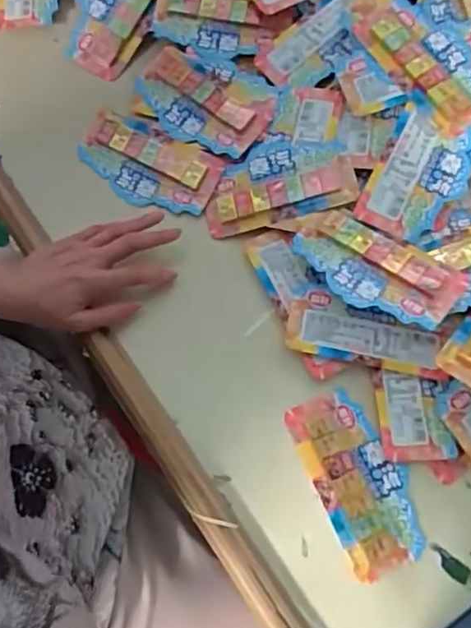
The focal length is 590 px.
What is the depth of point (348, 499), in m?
0.498
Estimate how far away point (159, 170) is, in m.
0.601
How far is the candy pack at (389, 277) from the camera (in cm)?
52.1
